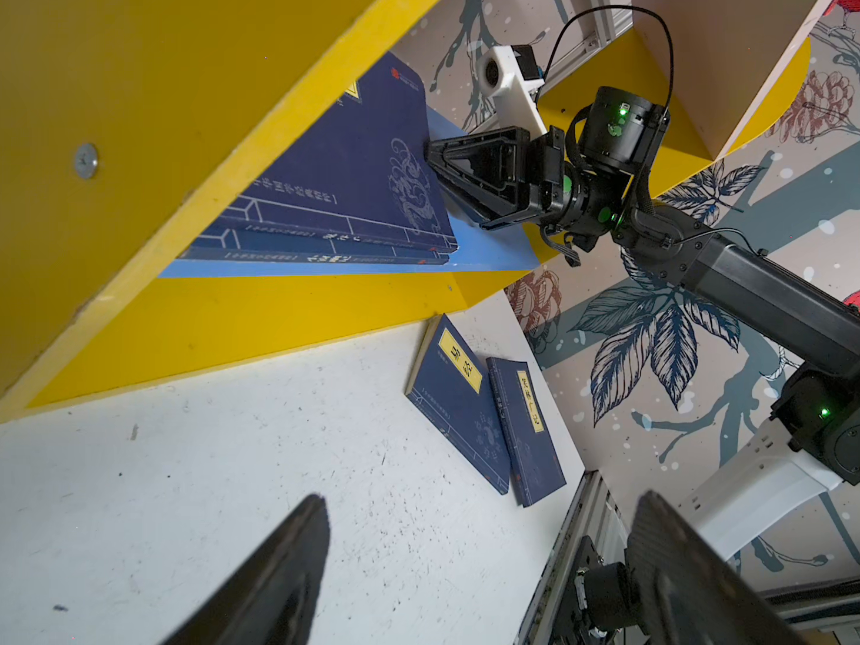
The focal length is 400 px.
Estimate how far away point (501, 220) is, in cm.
34.8
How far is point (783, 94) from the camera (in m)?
0.462
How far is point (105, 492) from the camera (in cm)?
20.0
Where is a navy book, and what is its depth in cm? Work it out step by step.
Location: (448, 388)
Opposite edges: (420, 346), (509, 472)
Size in pixels = sqrt((509 - 420)^2 + (472 - 346)^2) = 154 px
Physical size ≈ 19.7 cm
Depth = focal length * physical size / size in pixels = 400 * 19.7 / 154 = 51.2 cm
